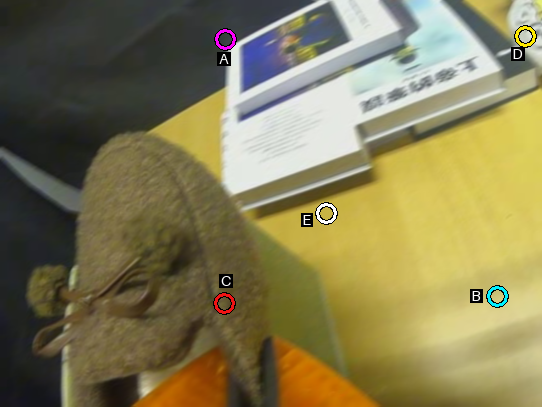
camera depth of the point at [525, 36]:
33.6 cm
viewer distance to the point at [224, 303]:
12.9 cm
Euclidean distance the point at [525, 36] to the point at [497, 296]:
31.4 cm
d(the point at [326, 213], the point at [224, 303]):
32.8 cm
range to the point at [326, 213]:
44.7 cm
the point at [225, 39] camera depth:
70.8 cm
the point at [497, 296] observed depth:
30.6 cm
